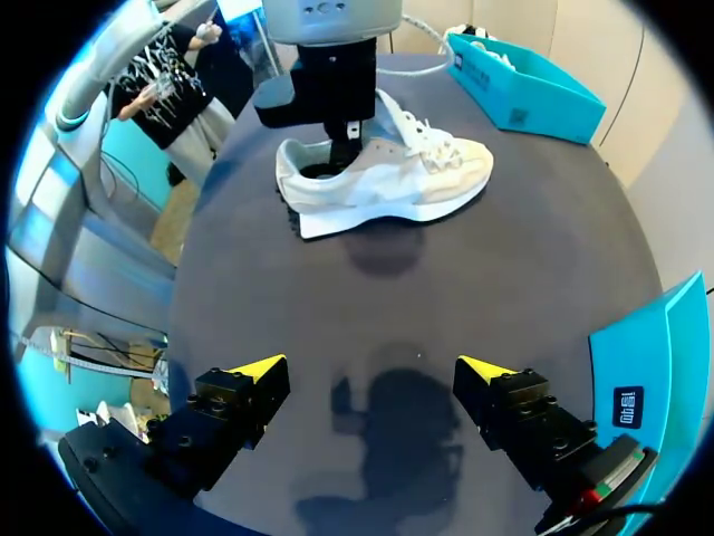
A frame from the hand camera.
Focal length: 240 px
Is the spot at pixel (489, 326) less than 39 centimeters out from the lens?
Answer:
yes
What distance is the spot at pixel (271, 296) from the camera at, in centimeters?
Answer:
28.1
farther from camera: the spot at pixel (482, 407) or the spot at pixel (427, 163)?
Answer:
spot at pixel (427, 163)
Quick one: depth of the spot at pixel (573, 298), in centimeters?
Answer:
23.2
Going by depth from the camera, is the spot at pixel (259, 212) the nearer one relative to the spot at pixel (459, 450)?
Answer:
no
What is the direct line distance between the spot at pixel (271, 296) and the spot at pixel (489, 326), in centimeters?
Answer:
26.7
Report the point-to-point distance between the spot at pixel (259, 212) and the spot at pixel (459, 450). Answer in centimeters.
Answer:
42.7
